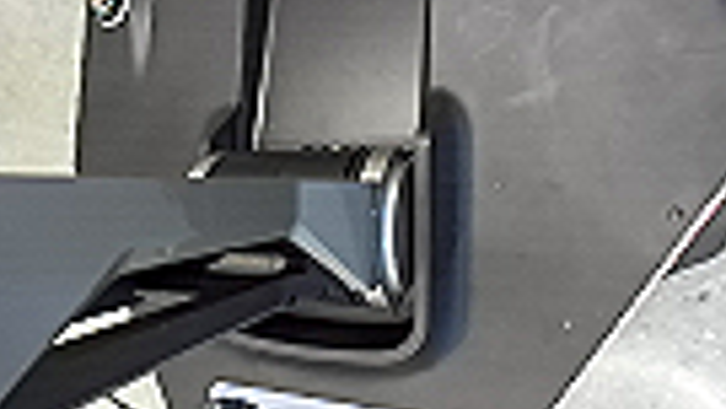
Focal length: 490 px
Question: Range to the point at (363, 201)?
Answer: Maybe 0.310m.

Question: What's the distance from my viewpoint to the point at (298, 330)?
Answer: Depth: 0.433m.

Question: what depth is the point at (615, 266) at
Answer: About 0.348m from the camera.

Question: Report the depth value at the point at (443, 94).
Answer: Depth: 0.399m.

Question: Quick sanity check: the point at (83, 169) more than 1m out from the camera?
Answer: no

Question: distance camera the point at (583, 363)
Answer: 0.348m.

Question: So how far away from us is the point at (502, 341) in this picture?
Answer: Around 0.365m.

